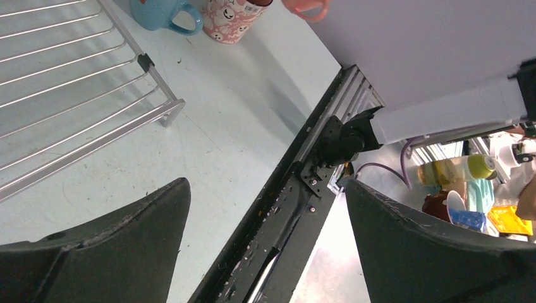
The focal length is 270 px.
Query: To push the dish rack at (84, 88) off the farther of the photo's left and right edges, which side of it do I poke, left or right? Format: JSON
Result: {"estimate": "left"}
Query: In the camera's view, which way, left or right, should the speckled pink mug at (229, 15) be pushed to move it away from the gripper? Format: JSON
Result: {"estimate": "left"}
